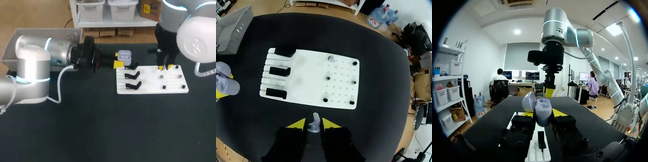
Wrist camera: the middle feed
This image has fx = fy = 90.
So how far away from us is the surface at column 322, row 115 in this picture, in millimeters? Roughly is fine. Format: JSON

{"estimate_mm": 249}

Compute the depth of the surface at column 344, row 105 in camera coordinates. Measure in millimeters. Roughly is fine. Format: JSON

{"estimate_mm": 254}

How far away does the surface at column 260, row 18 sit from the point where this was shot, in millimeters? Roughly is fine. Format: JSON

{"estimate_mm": 265}

